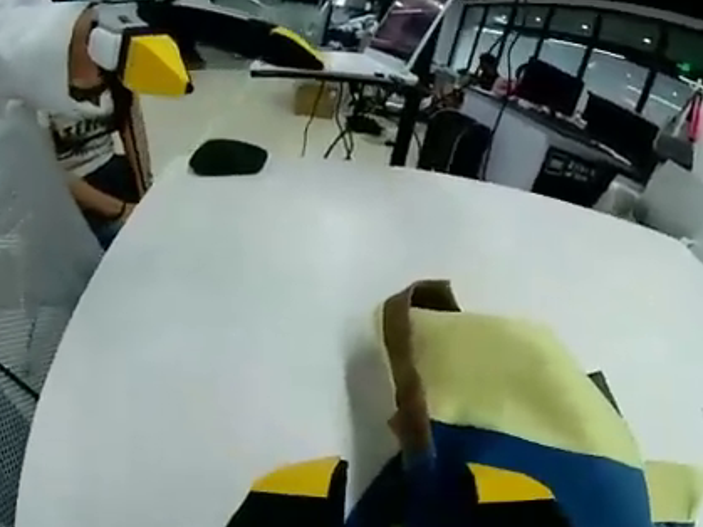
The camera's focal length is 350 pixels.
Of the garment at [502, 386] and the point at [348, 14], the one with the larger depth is the point at [348, 14].
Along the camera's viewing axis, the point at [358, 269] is 29 centimetres out.
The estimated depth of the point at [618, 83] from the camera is 272 centimetres.
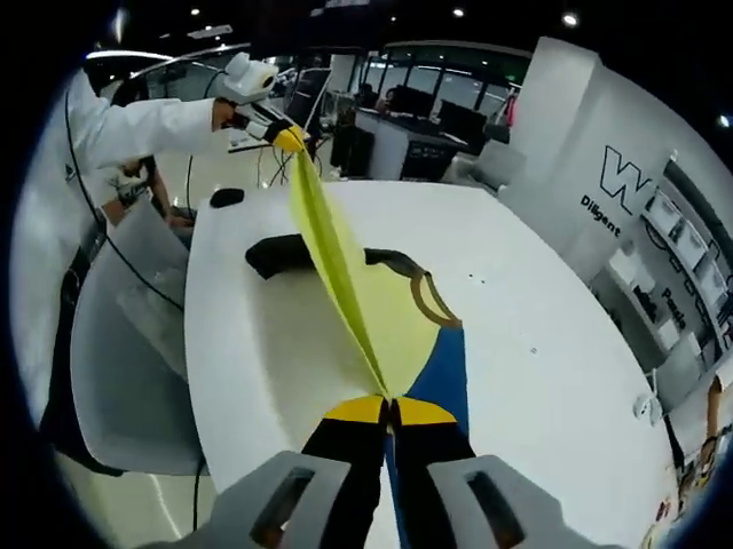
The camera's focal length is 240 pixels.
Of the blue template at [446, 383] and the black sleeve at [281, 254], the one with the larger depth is the black sleeve.
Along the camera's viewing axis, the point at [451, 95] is 297 centimetres out.
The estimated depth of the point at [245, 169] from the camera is 229 centimetres.
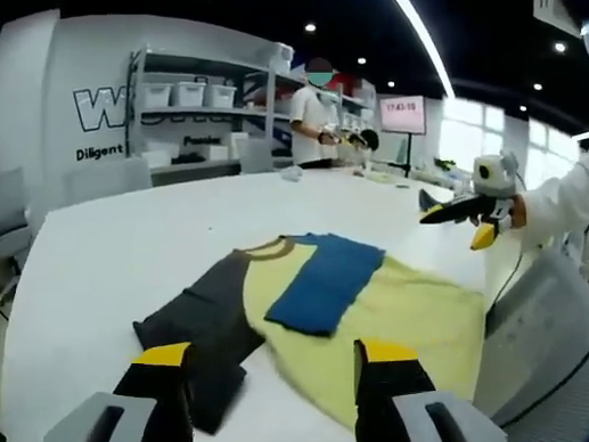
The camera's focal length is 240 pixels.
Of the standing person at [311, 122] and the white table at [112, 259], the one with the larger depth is the standing person.
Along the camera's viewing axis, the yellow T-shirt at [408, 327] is 28 centimetres out.
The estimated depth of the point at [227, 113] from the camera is 236 centimetres.
